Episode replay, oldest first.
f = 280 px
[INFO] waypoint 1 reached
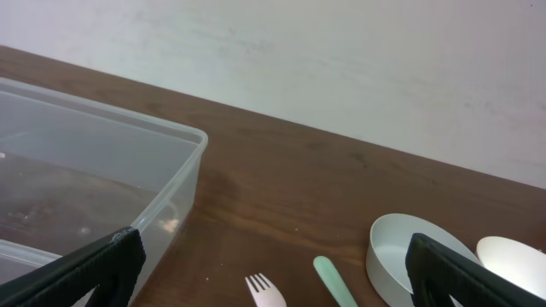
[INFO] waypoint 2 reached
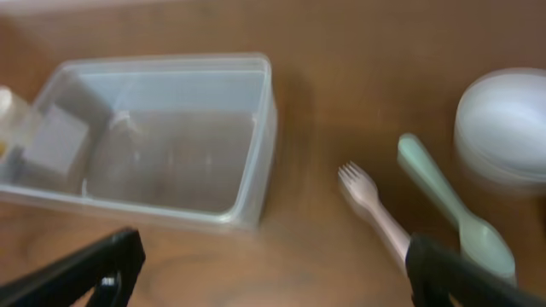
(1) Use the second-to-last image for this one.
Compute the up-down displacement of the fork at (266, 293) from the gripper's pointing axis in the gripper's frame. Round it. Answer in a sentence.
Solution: It's 15 cm down.
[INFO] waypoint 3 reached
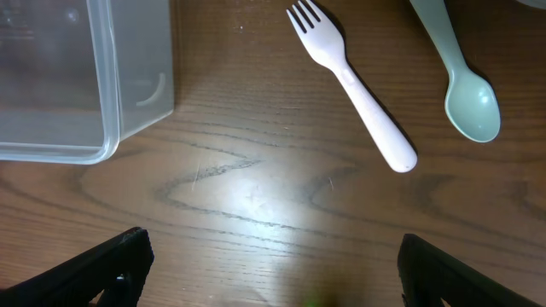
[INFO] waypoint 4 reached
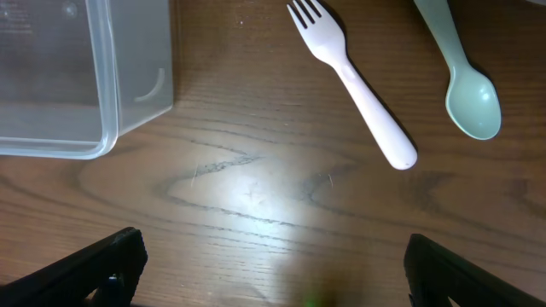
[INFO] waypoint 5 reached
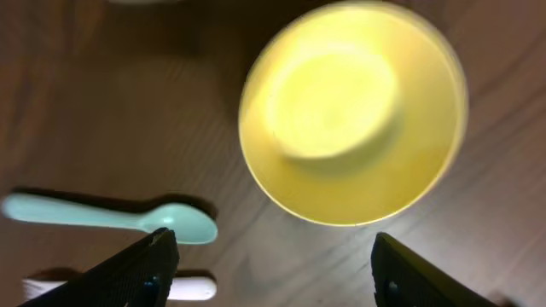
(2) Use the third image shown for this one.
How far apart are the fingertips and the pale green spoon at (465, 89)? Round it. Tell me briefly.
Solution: approx 19 cm
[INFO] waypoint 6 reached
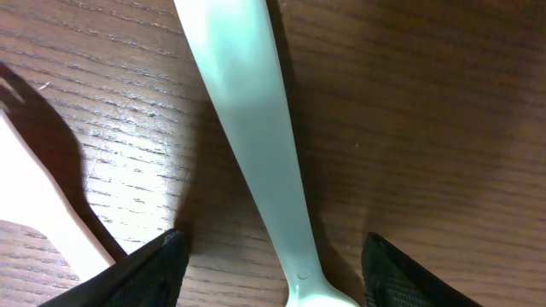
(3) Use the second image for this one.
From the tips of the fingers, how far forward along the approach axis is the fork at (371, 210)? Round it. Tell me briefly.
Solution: 18 cm from the fingertips.
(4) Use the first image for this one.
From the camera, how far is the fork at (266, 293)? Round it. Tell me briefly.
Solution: Somewhere near 26 cm.
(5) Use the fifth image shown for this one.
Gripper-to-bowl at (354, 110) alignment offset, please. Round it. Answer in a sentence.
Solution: Go 5 cm right and 2 cm up.
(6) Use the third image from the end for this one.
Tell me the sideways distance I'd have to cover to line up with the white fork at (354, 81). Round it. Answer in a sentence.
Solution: It comes to 6 cm right.
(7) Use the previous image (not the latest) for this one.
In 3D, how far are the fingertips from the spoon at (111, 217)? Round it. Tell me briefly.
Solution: Around 16 cm to the spoon at (111, 217).
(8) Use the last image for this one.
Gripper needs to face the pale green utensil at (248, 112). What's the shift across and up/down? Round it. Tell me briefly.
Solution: Just 1 cm left and 5 cm up.
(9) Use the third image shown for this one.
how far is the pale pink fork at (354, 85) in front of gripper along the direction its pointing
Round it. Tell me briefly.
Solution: About 14 cm along the axis.
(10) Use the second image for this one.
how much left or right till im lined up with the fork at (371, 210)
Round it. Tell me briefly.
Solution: Close to 11 cm right.
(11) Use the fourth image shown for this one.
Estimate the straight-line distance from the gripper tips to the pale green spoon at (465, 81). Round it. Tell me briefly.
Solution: About 19 cm from the pale green spoon at (465, 81).
